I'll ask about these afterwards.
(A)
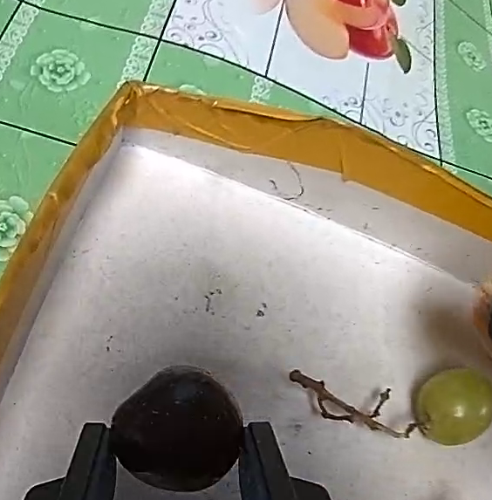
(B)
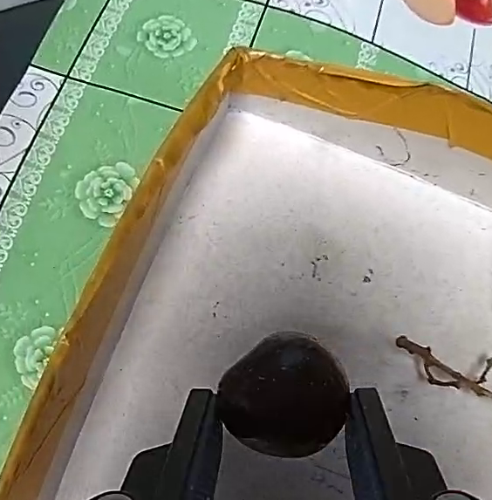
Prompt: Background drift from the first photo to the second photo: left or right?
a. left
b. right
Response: b

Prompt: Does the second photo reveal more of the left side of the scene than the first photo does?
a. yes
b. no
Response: a

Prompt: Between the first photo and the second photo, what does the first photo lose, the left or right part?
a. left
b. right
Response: a

